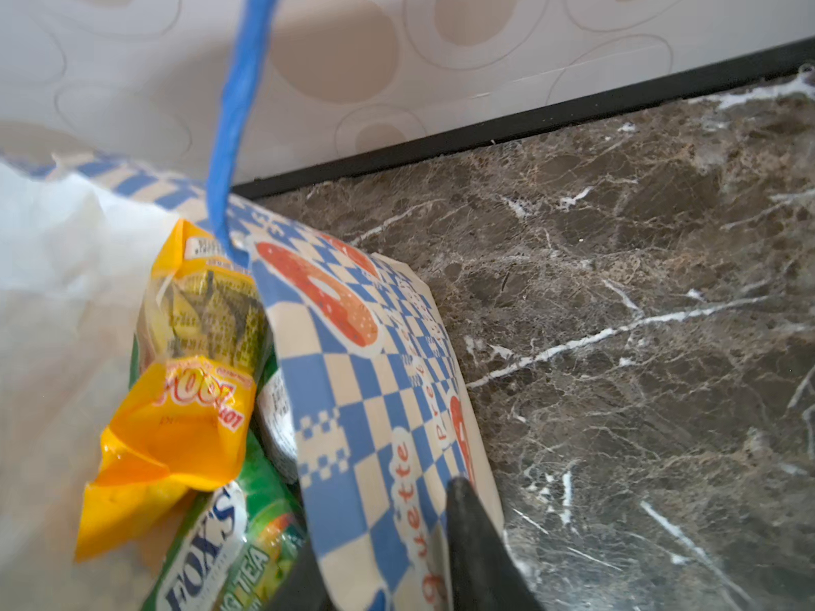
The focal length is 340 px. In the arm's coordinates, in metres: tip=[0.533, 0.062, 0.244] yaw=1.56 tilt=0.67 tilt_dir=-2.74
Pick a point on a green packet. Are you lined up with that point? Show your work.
Green packet: pixel (226, 545)
Going straight down, the gripper lands at: (399, 497)
Error right in the picture ≈ -0.105 m
Error up in the picture ≈ -0.051 m
Picture right, in the arm's axes = (cos(yaw), sin(yaw)) = (cos(1.56), sin(1.56)) = (0.011, 1.000)
Picture up, in the arm's axes = (-sin(yaw), cos(yaw)) = (-1.000, 0.011)
Move = error right × picture right + error up × picture up = -0.105 × (0.011, 1.000) + (-0.051) × (-1.000, 0.011) = (0.050, -0.106) m
Target = tip + move = (0.533, 0.062) + (0.050, -0.106) = (0.583, -0.044) m
Length of the move = √(0.050² + (-0.106)²) = 0.117 m
Lined up (within 0.02 m)? 0.117 ≥ 0.02, so no
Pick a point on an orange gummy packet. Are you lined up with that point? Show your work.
Orange gummy packet: pixel (173, 433)
Going straight down, the gripper lands at: (399, 497)
Error right in the picture ≈ -0.119 m
Error up in the picture ≈ 0.003 m
Picture right, in the arm's axes = (cos(yaw), sin(yaw)) = (cos(1.56), sin(1.56)) = (0.011, 1.000)
Picture up, in the arm's axes = (-sin(yaw), cos(yaw)) = (-1.000, 0.011)
Move = error right × picture right + error up × picture up = -0.119 × (0.011, 1.000) + 0.003 × (-1.000, 0.011) = (-0.004, -0.119) m
Target = tip + move = (0.533, 0.062) + (-0.004, -0.119) = (0.529, -0.057) m
Length of the move = √((-0.004)² + (-0.119)²) = 0.119 m
Lined up (within 0.02 m)? 0.119 ≥ 0.02, so no
